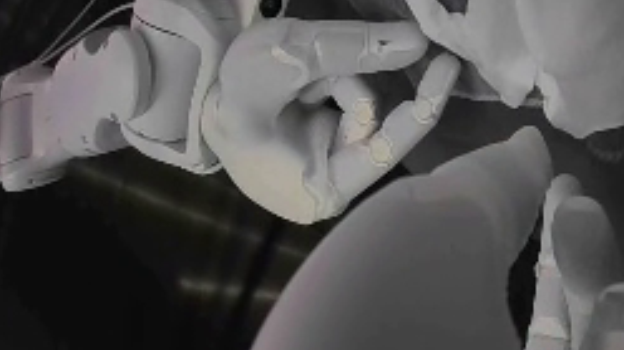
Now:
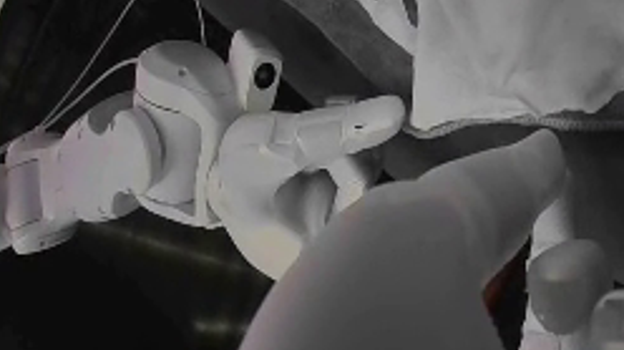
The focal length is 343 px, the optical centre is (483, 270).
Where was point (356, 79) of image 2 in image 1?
hidden
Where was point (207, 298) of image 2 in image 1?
[196, 256]
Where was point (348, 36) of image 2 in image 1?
out of view
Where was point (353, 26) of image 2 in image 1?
out of view
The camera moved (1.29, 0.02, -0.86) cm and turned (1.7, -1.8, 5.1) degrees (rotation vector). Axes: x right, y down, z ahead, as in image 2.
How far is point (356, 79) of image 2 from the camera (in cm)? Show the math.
In image 1: hidden, so can't triangulate
Depth by eye ≈ 30.1 cm
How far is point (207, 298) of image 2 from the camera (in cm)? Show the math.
In image 1: (196, 256)
Lens distortion: too large to triangulate
Depth by eye ≈ 93.0 cm
